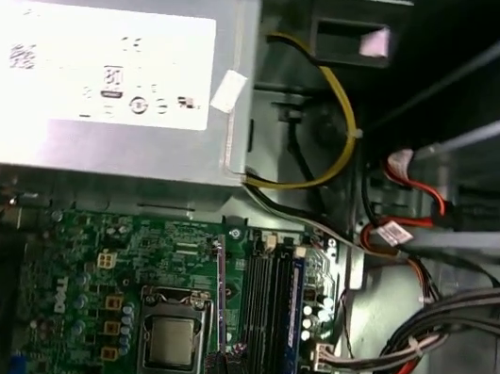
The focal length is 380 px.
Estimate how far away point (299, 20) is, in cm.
18.8
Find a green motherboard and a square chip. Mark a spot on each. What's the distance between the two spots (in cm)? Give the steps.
Green motherboard: at (109, 278), depth ≈ 27.6 cm
Square chip: at (172, 334), depth ≈ 26.9 cm
Gap in the image plane ≈ 6.1 cm
Depth gap = 27.6 − 26.9 = 0.7 cm
Total distance = √(gap in the image plane² + depth gap²) = √(6.1² + 0.7²) = 6.1 cm
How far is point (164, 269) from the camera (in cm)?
27.7
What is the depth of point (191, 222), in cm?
27.9
